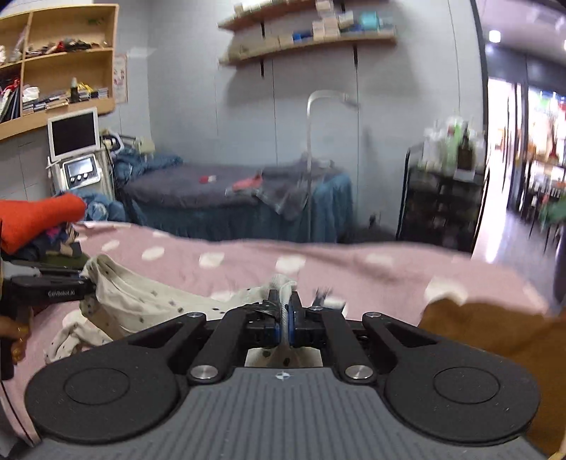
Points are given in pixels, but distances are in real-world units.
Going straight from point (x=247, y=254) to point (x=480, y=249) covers 2471mm.
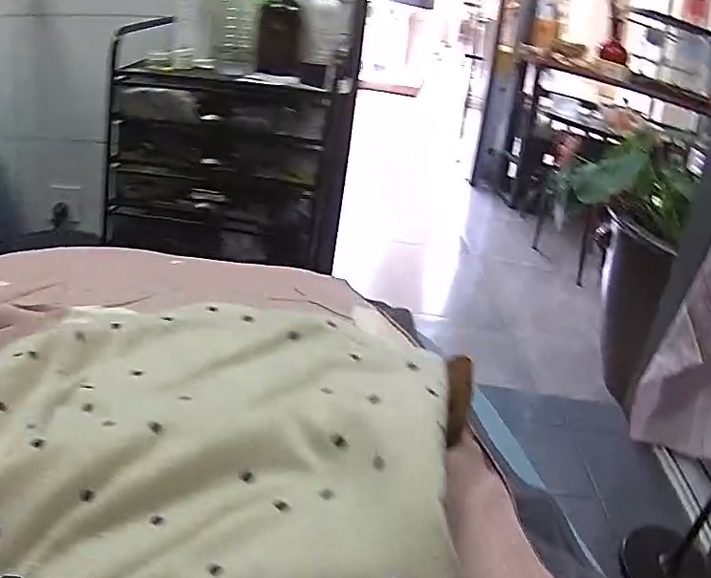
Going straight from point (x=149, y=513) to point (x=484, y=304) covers 2583mm.
